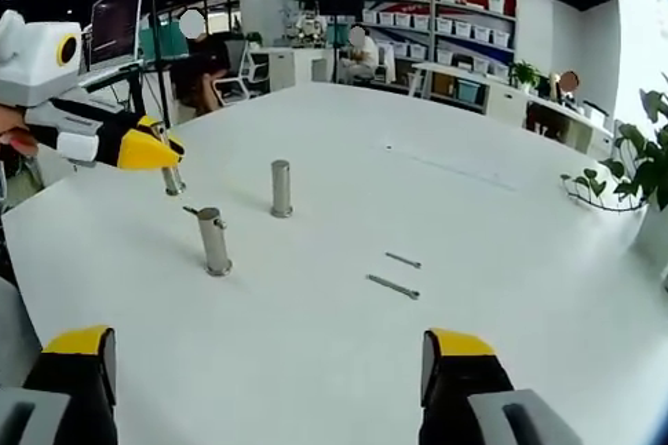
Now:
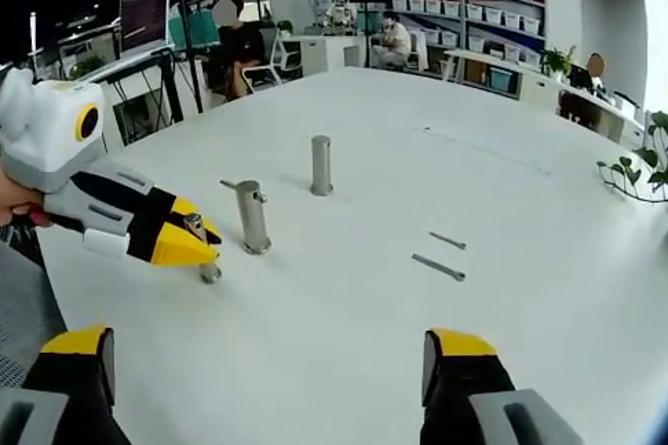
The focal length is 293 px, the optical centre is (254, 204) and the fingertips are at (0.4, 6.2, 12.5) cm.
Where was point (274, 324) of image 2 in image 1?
[237, 343]
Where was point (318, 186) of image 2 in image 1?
[278, 208]
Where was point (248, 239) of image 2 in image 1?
[210, 261]
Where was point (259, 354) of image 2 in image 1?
[224, 371]
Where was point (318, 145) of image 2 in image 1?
[278, 169]
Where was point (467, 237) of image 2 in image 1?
[423, 256]
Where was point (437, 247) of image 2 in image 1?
[392, 267]
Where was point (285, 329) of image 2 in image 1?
[247, 348]
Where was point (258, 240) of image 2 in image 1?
[219, 263]
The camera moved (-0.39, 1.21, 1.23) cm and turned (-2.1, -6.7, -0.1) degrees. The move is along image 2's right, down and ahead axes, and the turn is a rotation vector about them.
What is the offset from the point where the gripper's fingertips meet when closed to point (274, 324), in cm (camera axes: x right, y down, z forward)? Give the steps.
Same point in image 1: (237, 343)
Lens distortion: small
Corrected for the turn = (237, 343) rotated by (2.1, 6.7, 0.1) degrees = (271, 330)
Parallax in y = 330 − 324 = 6 px, too small to triangulate
Depth by eye ≈ 19.5 cm
Right of the camera ≈ 1.5 cm
Down from the camera ≈ 8.5 cm
From the fingertips = (right, down, depth) − fingertips = (1.5, 8.5, 19.5) − (0.4, 6.2, 12.5) = (1.1, 2.3, 7.0) cm
Between the fingers? no
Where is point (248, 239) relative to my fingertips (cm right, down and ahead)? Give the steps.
Same point in image 1: (210, 261)
Lens distortion: too large to triangulate
Depth by eye ≈ 25.2 cm
Right of the camera = (x − centre x) × depth ÷ focal length = (248 − 254) × 25.2 ÷ 293 = -0.5 cm
Down from the camera = (y − centre y) × depth ÷ focal length = (239 − 204) × 25.2 ÷ 293 = 3.0 cm
From the fingertips = (right, down, depth) − fingertips = (-0.5, 3.0, 25.2) − (0.4, 6.2, 12.5) = (-0.9, -3.2, 12.7) cm
Between the fingers? no
